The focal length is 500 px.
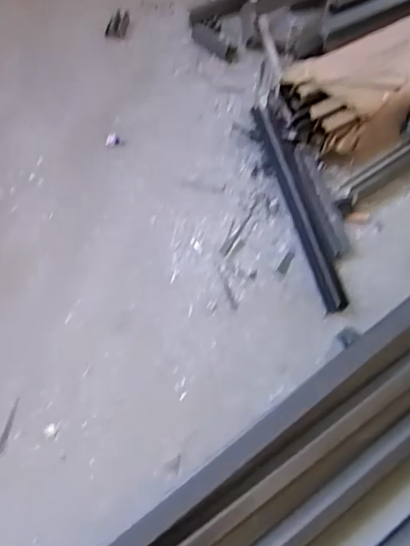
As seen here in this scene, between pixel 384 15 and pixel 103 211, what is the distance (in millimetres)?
555

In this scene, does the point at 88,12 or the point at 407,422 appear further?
the point at 88,12

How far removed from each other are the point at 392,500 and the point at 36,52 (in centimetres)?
89.5

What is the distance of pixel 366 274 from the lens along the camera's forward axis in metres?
0.67

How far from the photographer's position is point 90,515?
22.86 inches

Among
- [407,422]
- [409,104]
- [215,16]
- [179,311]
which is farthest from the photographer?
[215,16]

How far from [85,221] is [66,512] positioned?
1.229 ft

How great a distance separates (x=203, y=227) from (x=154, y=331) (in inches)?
6.56

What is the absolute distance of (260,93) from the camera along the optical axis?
0.81m

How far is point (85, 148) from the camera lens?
0.78m

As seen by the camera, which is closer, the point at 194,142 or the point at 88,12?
the point at 194,142

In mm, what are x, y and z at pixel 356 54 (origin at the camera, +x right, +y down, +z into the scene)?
(238, -343, 751)

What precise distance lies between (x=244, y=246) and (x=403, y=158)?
278mm

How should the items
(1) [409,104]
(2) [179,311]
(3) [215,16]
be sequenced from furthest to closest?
1. (3) [215,16]
2. (1) [409,104]
3. (2) [179,311]

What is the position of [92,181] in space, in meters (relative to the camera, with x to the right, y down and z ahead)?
(-0.173, -0.141, 0.755)

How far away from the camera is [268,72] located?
0.82 m

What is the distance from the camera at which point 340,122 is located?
2.324ft

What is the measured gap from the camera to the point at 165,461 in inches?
23.33

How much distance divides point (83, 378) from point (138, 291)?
0.428 ft

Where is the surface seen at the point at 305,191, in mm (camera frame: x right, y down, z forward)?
(148, -121, 721)

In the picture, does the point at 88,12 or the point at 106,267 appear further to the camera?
the point at 88,12

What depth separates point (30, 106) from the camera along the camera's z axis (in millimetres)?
831

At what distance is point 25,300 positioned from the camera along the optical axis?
67.9 cm
